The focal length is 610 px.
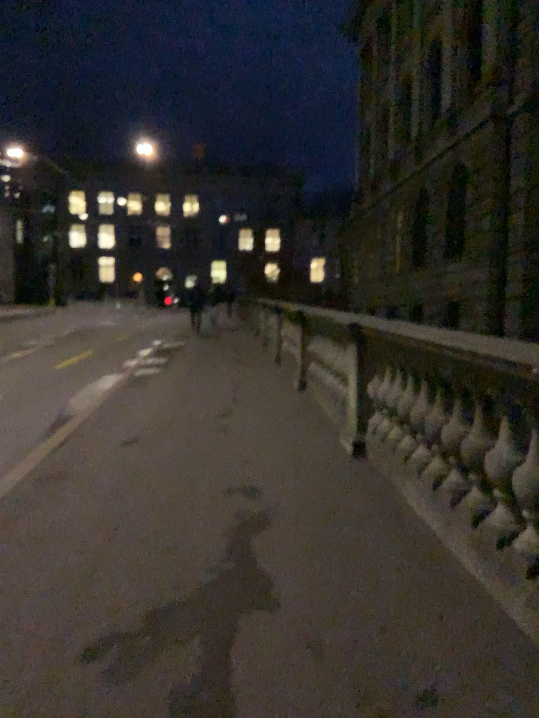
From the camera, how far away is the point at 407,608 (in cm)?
244

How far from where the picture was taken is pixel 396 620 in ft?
7.77

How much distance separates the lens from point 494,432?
272 cm

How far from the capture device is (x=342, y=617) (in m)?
2.41

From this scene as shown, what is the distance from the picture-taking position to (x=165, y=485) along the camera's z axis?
13.4 feet

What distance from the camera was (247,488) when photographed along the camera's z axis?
13.0 feet

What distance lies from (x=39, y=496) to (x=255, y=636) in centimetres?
219

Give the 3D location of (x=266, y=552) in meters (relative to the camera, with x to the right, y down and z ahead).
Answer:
(-0.01, 1.00, 3.02)

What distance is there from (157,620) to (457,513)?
1553mm

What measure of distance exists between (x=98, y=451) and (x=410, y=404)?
8.37 feet

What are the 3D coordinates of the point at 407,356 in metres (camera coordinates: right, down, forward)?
(0.89, 0.03, 3.92)

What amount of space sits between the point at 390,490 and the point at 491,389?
1296mm

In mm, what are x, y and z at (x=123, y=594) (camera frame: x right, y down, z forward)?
(-627, 1056, 2629)

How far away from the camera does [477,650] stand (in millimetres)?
2143

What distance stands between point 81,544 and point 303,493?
1.37 metres

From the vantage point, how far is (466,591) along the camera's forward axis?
2551 mm

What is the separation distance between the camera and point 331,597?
2.56 m
